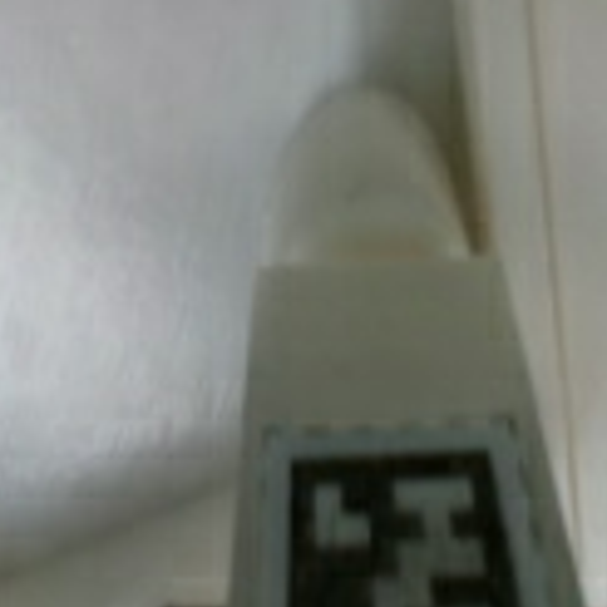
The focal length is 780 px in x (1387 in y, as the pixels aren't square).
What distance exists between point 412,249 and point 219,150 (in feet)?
0.141

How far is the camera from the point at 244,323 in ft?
0.445

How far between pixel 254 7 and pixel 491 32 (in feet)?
0.135

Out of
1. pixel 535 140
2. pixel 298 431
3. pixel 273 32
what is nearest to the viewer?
pixel 298 431

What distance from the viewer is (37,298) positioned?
13.5 centimetres

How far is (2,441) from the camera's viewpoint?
5.59 inches

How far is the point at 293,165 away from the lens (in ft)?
0.398

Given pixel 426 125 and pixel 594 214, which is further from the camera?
pixel 426 125

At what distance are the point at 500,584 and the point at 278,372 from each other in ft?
0.088

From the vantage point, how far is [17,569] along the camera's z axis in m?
0.149

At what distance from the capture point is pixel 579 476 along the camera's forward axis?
0.112 metres

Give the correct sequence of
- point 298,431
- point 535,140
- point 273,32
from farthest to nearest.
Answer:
point 273,32 → point 535,140 → point 298,431

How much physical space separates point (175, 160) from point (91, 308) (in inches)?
0.85

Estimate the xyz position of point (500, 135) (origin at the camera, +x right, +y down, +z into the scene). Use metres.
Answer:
(0.026, -0.012, 0.099)

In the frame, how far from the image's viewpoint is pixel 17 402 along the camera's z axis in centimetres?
14.0

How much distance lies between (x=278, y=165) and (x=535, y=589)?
0.236ft

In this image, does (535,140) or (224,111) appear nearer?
(535,140)

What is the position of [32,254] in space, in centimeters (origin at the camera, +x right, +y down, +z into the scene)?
(-4.5, -0.5, 13.3)

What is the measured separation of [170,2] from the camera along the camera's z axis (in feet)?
0.400

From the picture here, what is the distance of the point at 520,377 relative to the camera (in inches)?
3.12

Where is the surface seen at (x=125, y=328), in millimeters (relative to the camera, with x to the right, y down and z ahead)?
(-31, 2, 136)

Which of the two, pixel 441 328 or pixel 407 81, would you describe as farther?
pixel 407 81
